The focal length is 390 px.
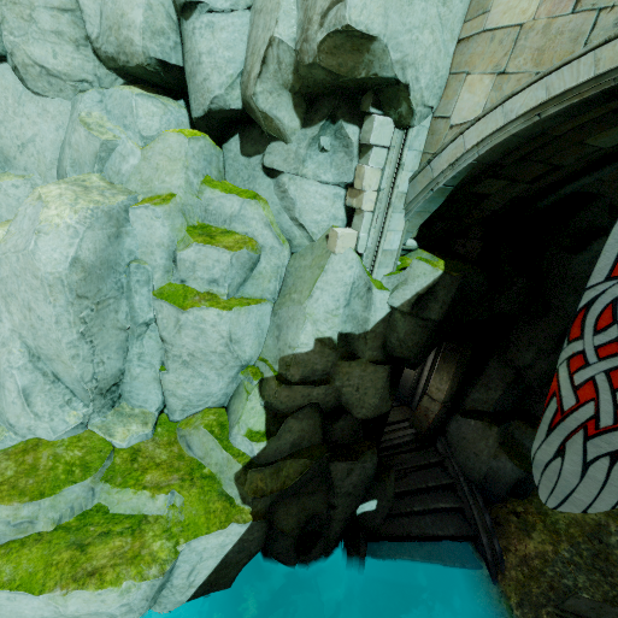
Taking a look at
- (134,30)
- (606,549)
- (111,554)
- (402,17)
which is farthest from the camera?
(606,549)

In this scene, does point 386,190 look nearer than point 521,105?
No

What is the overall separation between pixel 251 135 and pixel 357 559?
11127 millimetres

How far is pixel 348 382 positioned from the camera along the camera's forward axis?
889 centimetres

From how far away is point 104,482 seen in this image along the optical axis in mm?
7817

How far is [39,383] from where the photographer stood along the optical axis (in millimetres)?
7667

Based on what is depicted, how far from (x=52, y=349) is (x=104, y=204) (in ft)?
10.2

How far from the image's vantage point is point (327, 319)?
8.49m

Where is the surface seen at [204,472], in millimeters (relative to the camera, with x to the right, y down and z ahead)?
(-2380, 3695, 8578)

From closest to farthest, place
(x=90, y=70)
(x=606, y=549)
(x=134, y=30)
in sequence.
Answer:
(x=134, y=30)
(x=90, y=70)
(x=606, y=549)

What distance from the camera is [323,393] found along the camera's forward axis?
8824 mm

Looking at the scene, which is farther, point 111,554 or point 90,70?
point 90,70

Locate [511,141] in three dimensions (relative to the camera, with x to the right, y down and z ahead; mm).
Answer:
(3211, -2668, 6290)

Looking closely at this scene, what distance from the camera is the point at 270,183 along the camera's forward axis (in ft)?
28.8

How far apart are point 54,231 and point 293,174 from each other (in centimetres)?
470

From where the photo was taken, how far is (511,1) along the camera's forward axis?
595 cm

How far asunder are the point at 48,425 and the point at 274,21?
8.80 metres

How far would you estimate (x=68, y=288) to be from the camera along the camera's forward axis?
699cm

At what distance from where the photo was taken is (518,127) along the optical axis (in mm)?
5948

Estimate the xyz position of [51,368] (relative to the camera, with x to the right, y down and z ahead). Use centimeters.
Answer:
(-538, 123, 783)

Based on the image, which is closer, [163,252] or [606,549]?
[163,252]

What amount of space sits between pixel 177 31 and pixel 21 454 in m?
9.26

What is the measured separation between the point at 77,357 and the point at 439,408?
10213 millimetres
